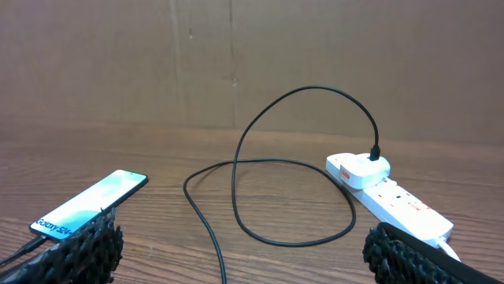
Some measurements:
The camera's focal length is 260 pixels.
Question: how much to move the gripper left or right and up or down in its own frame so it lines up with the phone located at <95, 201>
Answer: Left 23.9 centimeters, then down 17.6 centimeters.

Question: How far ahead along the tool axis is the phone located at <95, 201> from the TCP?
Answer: 24.4 centimeters.

